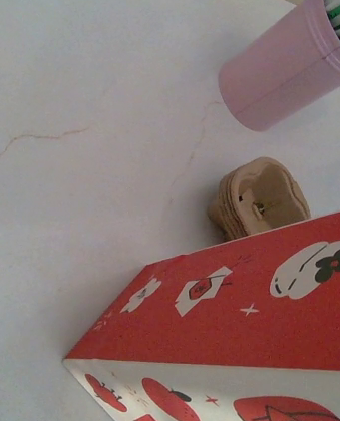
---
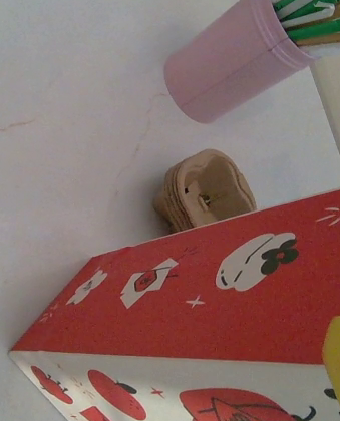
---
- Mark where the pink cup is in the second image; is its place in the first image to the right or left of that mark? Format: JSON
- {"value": "right"}
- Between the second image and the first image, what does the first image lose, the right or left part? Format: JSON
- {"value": "right"}
